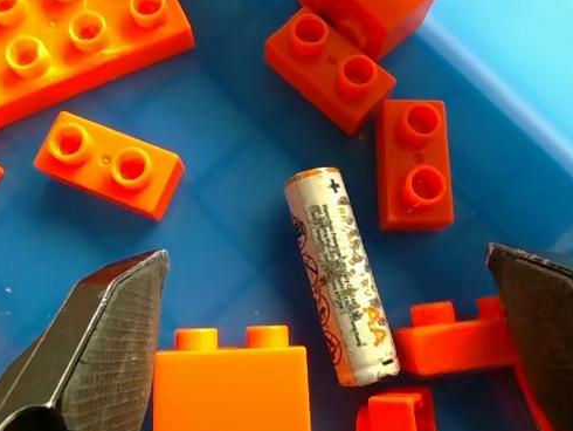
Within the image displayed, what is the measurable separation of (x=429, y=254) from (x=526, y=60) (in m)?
0.062

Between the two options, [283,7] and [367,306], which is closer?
[367,306]

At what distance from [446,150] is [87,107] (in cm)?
9.2

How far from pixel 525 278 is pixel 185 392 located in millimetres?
68

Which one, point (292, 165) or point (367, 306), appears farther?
point (292, 165)

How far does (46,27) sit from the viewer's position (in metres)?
0.114

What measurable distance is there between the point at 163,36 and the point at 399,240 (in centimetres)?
7.9

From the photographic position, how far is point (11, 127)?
0.115 m

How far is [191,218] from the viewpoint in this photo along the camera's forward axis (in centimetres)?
11.5

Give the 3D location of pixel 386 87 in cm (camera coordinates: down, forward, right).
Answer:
(-3.1, 11.4, 2.4)

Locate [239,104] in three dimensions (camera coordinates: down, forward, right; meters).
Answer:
(-0.029, 0.123, -0.013)

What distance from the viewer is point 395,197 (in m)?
0.111

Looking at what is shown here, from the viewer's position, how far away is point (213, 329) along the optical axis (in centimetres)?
9.9

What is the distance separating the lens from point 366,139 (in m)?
0.123

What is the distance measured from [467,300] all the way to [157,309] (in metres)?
0.073

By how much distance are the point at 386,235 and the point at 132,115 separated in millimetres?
72

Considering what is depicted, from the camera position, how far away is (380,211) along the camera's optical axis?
11.5 cm

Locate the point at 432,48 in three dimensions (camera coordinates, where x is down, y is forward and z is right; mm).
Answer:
(-46, 129, 40)

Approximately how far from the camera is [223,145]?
12.0 cm

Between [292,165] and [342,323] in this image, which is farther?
[292,165]

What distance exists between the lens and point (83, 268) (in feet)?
0.360
